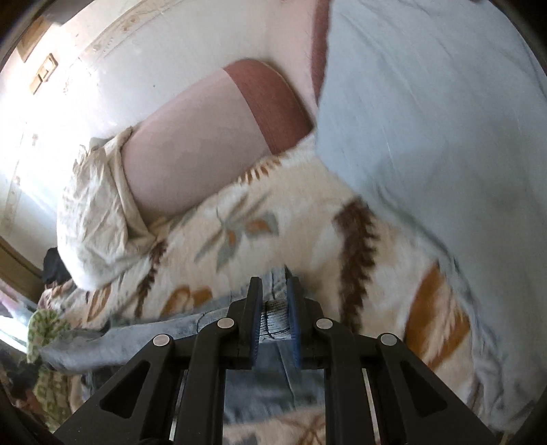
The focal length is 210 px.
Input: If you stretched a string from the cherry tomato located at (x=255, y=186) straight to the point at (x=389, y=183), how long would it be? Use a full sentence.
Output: I can't answer that: there isn't a cherry tomato in the photo.
Input: Locate a pale blue quilt and estimate the distance from the camera (mm).
Output: (x=427, y=103), 138 mm
Input: Verify: the blanket located at (x=308, y=219) has smaller depth from the camera than the point at (x=398, y=102). (Y/N)
Output: N.
Input: What is the true 3D distance from the point at (x=403, y=84) to the pink bolster located at (x=191, y=147)? Use a full sentence.
Output: The actual distance between the point at (x=403, y=84) and the pink bolster located at (x=191, y=147) is close to 398 mm.
